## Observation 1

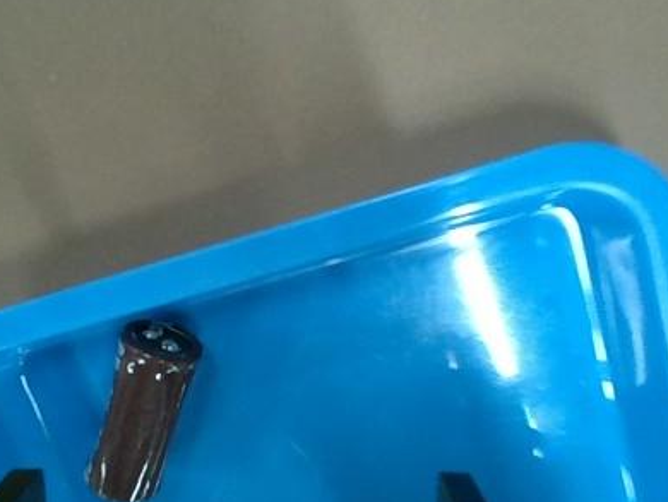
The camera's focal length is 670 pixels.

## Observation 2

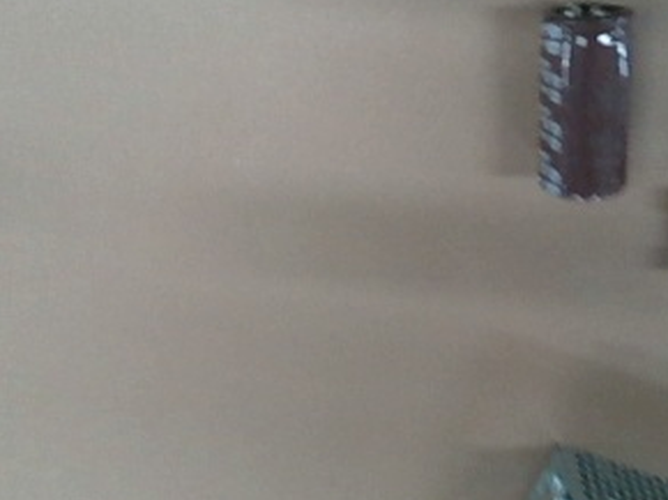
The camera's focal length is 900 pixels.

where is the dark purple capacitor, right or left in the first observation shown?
left
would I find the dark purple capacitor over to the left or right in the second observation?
right
